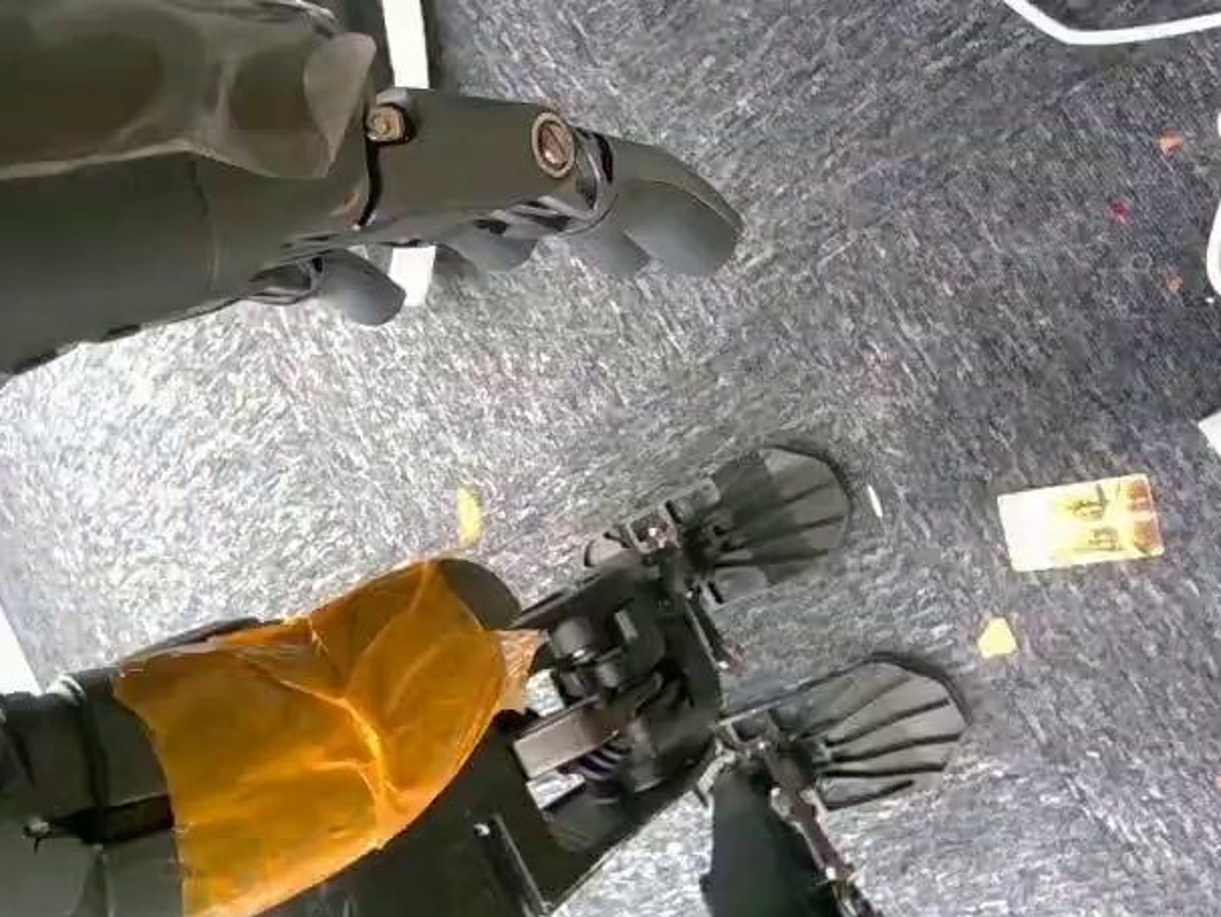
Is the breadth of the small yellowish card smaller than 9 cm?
Yes.
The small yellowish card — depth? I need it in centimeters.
62.0 cm.
